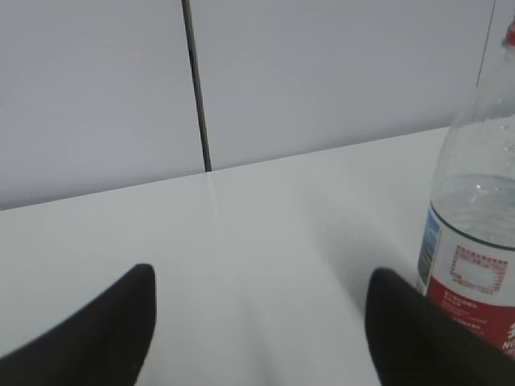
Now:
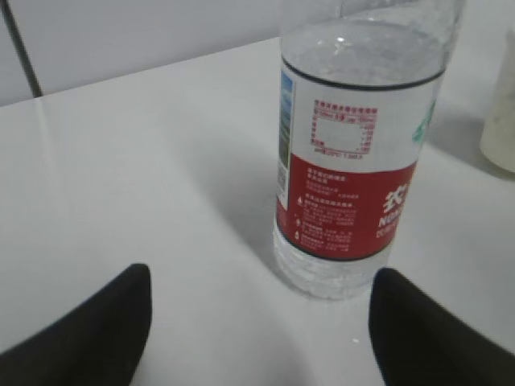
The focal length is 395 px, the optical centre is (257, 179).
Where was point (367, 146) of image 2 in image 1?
[497, 286]
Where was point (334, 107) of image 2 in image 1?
[472, 254]
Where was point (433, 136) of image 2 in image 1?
out of view
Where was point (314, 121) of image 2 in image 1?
[454, 259]
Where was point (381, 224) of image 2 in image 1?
[504, 347]
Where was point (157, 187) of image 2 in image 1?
[300, 265]
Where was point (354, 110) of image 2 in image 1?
[489, 259]
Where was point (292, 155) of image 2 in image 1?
[432, 278]
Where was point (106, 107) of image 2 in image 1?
[260, 187]
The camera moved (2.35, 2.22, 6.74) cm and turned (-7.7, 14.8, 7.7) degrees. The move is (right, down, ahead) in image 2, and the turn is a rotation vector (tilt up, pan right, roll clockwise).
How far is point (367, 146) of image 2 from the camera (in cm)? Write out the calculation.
In image 1: (497, 286)
Lens distortion: small
Without the rotation = (497, 286) rotated by (7.7, -14.8, -7.7) degrees = (378, 200)
Shift in y = 200 - 146 = 54 px
Pixels from centre = 200 - 179 = 21 px
Depth = (focal length · move down - pixels from centre · move ahead) / shift = (395 · 2.22 - 21 · 6.74) / 54 = (876.9 - 141.54) / 54 = 735.36 / 54 = 13.6 cm
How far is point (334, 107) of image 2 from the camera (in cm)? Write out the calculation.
In image 1: (472, 254)
Lens distortion: small
Without the rotation = (472, 254) rotated by (7.7, -14.8, -7.7) degrees = (356, 176)
Shift in y = 176 - 107 = 69 px
Pixels from centre = 176 - 179 = -3 px
Depth = (focal length · move down - pixels from centre · move ahead) / shift = (395 · 2.22 - (-3) · 6.74) / 69 = (876.9 - (-20.22)) / 69 = 897.12 / 69 = 13.0 cm
